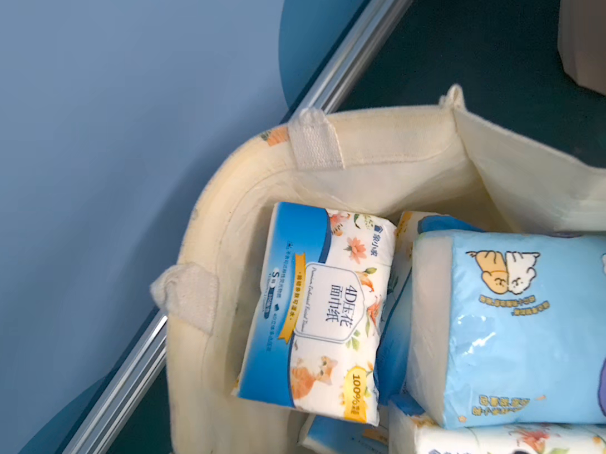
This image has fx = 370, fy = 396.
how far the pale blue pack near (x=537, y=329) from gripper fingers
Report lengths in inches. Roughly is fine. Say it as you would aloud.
Six inches.
